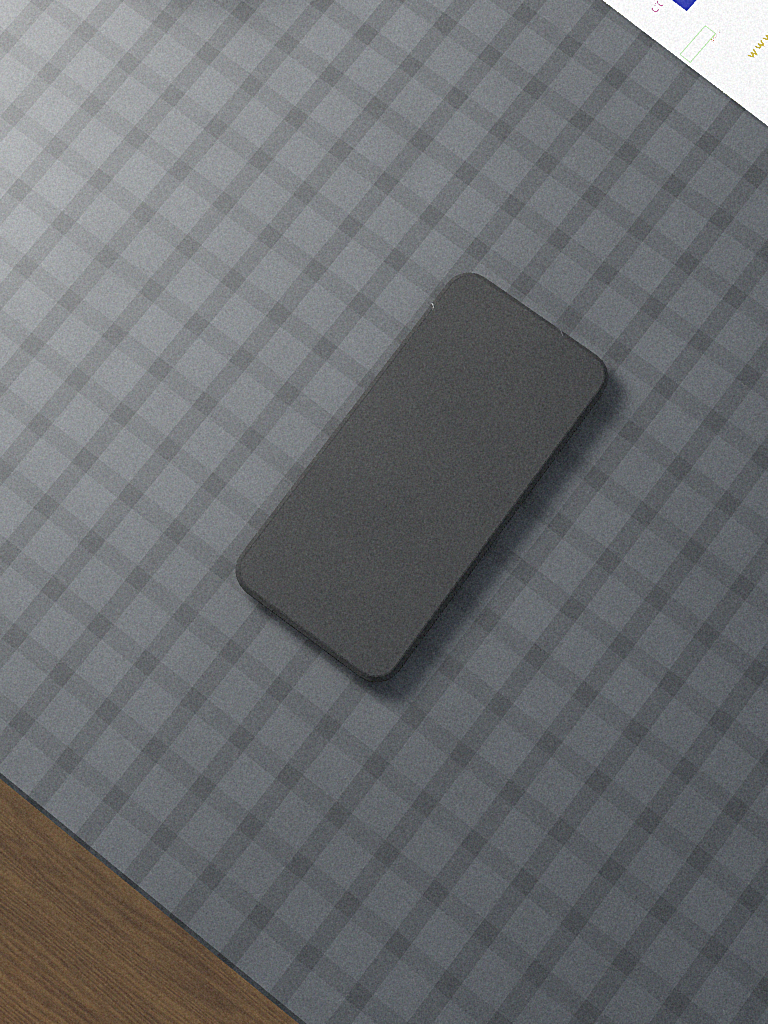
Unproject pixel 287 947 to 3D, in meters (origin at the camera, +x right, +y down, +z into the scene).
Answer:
(-0.033, 0.151, 0.527)

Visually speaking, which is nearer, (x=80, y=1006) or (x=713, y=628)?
(x=713, y=628)

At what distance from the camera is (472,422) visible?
0.551 metres

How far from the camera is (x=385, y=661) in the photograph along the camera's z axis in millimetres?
536

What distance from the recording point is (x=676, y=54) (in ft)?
1.917

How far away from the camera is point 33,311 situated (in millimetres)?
570

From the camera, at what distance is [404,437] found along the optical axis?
21.67 inches

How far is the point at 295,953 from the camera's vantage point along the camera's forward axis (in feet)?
1.726

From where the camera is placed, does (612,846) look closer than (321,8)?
Yes

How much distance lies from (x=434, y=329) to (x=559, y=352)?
0.152 ft

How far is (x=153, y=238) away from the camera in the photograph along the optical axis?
0.574 m

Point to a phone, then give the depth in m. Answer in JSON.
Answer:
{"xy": [421, 476], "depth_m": 0.548}

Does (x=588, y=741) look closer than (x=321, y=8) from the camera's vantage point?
Yes

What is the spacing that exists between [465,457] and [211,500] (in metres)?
0.094

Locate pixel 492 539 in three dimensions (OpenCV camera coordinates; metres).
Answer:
(0.039, 0.010, 0.544)

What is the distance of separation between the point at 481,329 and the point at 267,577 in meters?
0.120

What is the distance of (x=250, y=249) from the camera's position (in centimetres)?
57.3

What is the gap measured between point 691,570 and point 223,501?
17.1 cm
